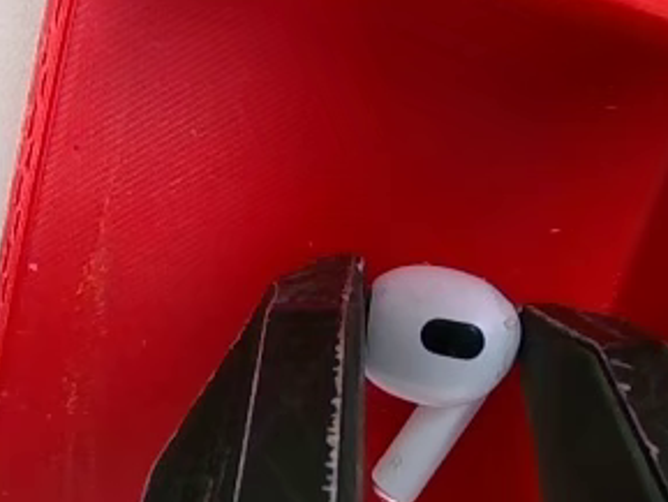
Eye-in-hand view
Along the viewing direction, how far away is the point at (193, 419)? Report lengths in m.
0.071 m
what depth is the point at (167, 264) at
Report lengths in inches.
4.1 in
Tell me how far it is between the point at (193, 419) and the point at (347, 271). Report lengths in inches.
1.1 in
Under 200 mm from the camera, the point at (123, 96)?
Yes
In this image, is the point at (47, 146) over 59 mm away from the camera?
Yes
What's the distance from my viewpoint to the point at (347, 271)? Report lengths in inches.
3.7 in
